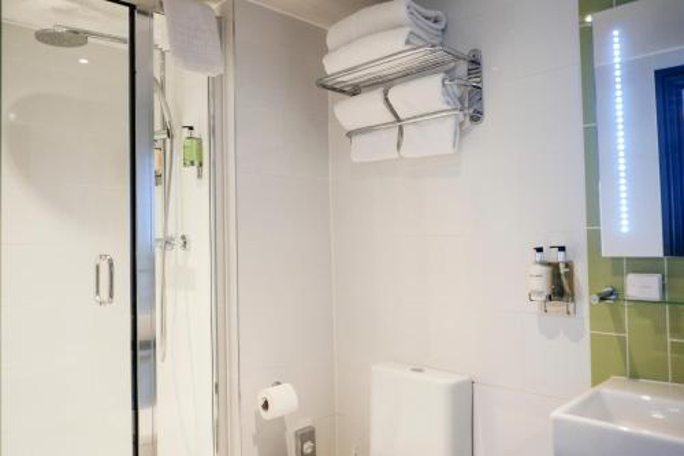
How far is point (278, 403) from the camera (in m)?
1.824
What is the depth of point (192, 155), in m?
1.971
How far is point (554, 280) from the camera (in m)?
1.506
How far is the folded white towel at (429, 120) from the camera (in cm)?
171.3
